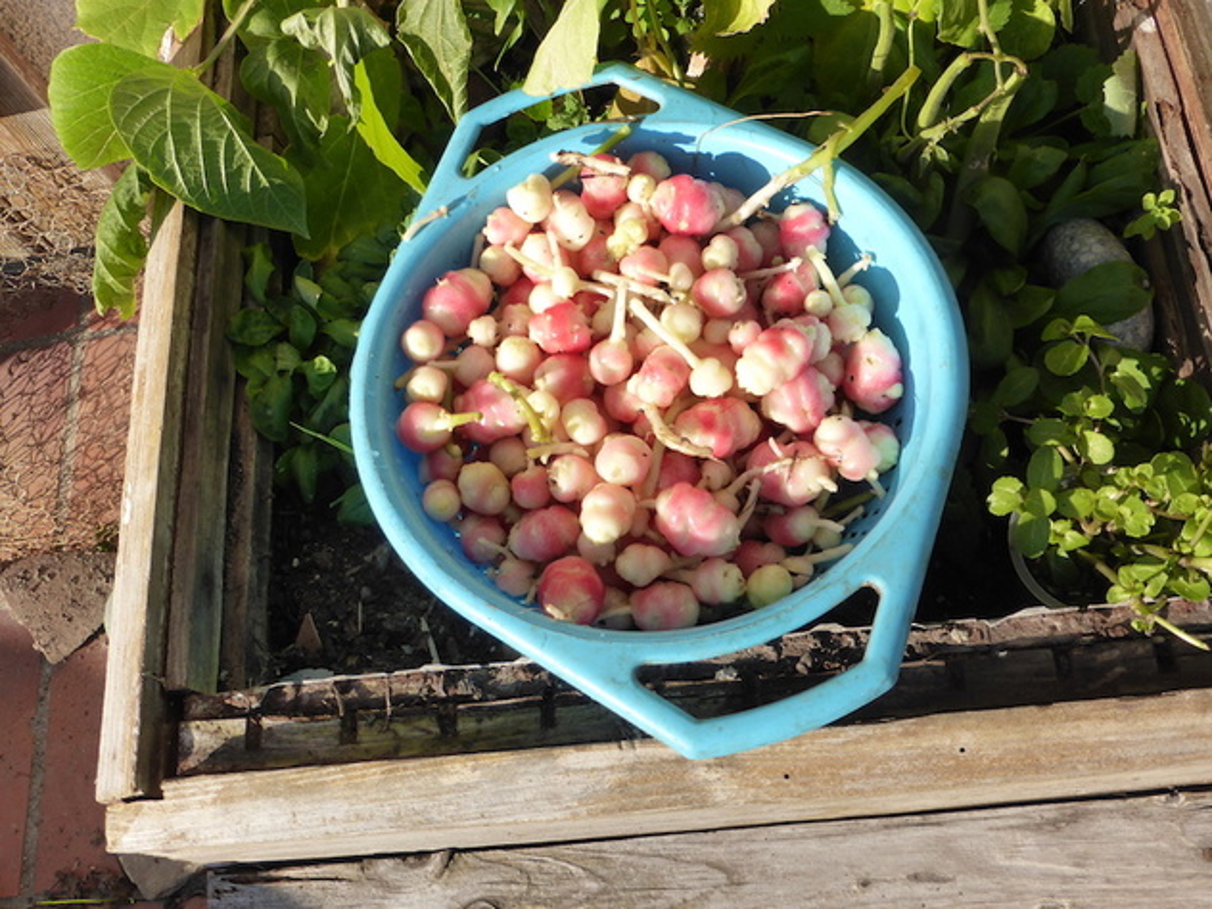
Quick one: is the blue plastic colander near (869, 536) under 10 centimetres wide?
[A] No [B] Yes
A
how big is the colander handle near (760, 720) lengthwise
[A] 23.7 centimetres [B] 14.2 centimetres [C] 39.5 centimetres
B
Which is nearer in depth, the weathered wooden plank near (148, 520) or the colander handle near (760, 720)?
[A] the colander handle [B] the weathered wooden plank
A
Using depth, how far is the colander handle near (760, 720) from the weathered wooden plank near (148, 520)?
[A] 6.8 centimetres [B] 19.4 centimetres [C] 11.5 centimetres [D] 32.8 centimetres
D
If I'm looking through this camera, how far away is the blue plastic colander near (869, 536)?
[A] 71.0 centimetres [B] 44.0 centimetres
A
